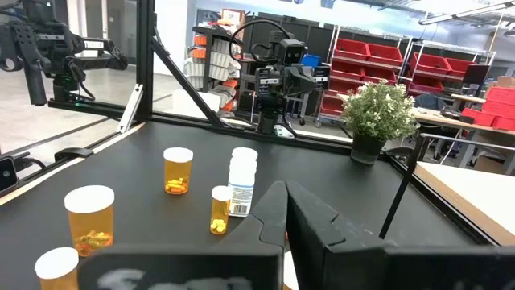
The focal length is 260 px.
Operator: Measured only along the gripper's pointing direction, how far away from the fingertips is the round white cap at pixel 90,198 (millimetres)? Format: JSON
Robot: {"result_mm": 144}
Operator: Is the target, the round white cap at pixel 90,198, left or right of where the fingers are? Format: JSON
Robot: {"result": "left"}
